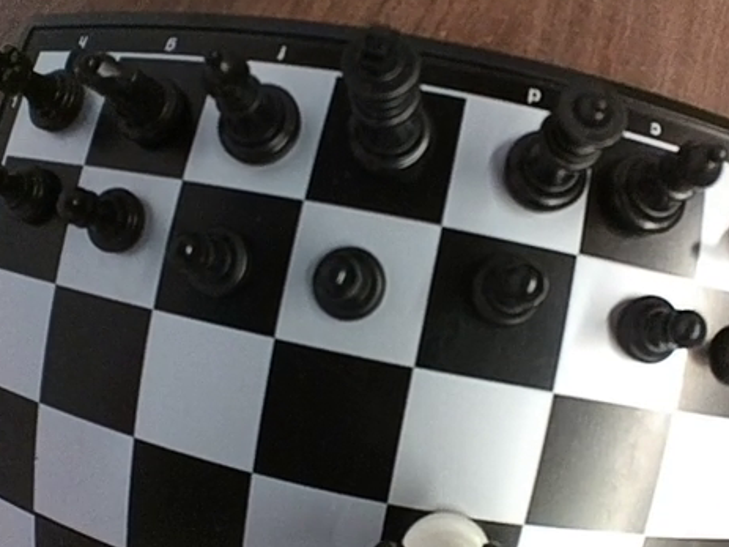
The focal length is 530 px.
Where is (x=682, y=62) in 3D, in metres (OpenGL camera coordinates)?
(0.094, 0.065, -0.131)

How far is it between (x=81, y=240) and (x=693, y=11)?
19.2 cm

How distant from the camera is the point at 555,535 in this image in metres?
0.106

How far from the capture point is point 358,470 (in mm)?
112

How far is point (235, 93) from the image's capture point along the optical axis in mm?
96

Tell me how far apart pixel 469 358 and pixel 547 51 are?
9.0 cm

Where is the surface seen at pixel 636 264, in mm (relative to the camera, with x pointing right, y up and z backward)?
(62, 3, -111)

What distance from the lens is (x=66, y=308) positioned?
124 millimetres

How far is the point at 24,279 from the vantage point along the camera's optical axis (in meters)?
0.126

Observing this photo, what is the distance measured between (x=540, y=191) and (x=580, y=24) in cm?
6.8

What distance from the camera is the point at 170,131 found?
12.3cm

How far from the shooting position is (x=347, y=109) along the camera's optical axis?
0.121 m

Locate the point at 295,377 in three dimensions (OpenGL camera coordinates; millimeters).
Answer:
(-16, -23, -116)

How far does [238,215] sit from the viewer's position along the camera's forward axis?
121 millimetres

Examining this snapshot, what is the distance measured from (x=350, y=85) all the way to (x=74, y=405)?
0.104 metres

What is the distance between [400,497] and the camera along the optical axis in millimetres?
111

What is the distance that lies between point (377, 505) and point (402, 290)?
0.048m

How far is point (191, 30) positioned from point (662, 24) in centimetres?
13.8
